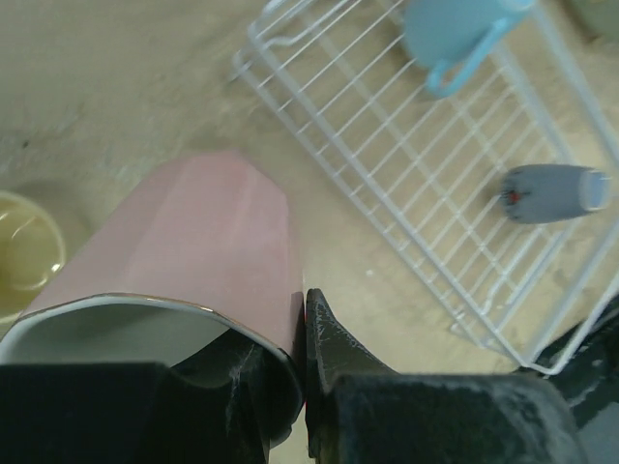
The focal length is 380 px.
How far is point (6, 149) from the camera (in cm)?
29.9
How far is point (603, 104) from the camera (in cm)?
57.4
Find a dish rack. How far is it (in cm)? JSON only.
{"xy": [387, 164], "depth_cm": 43.2}
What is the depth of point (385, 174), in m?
0.431
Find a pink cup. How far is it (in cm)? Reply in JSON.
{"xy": [193, 250], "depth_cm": 10.6}
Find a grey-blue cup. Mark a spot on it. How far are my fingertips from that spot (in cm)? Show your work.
Where the fingertips would meet: at (293, 298), depth ≈ 14.8 cm
Grey-blue cup: at (545, 193), depth ≈ 38.8 cm
Forward = object depth - fingertip depth = 38.8 - 14.8 = 24.0 cm
Right of the fingertips ≈ 25.0 cm
Down from the fingertips ≈ -6.8 cm
Straight-line distance = sqrt(forward^2 + right^2 + down^2) = sqrt(24.0^2 + 25.0^2 + (-6.8)^2) = 35.3 cm
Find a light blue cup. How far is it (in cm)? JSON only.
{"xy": [455, 34], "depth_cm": 33.6}
